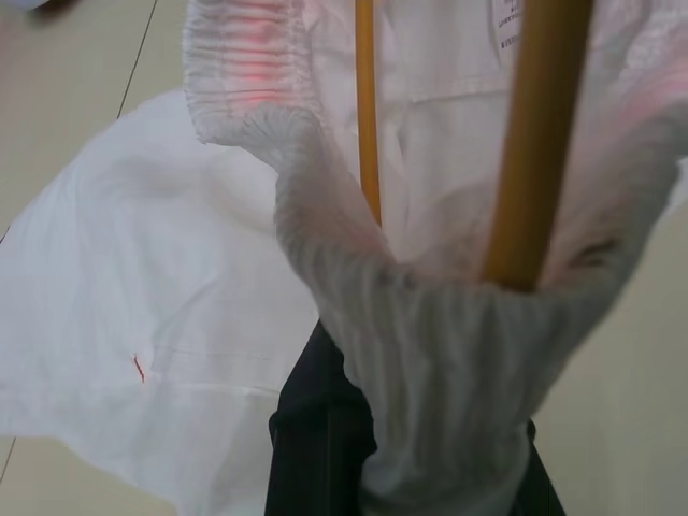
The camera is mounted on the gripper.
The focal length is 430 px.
The range from the camera to the point at (607, 461) is 12.0 centimetres.
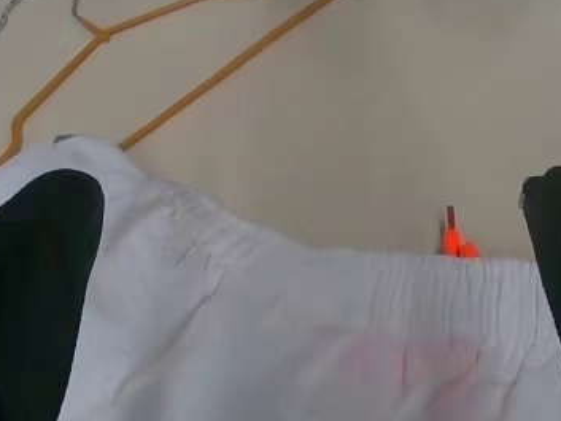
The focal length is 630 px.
The range from the camera to the point at (188, 208) is 23.9 centimetres.
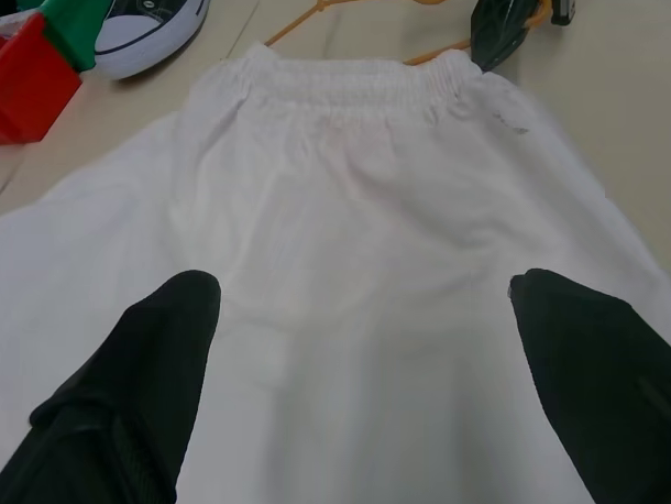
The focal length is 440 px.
The range from the camera to the point at (179, 325) is 7.7 centimetres.
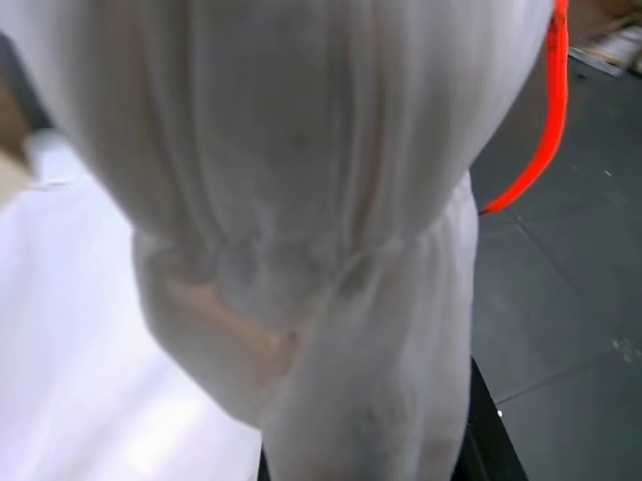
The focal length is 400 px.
The range from the camera to the point at (99, 418) is 18.5 centimetres.
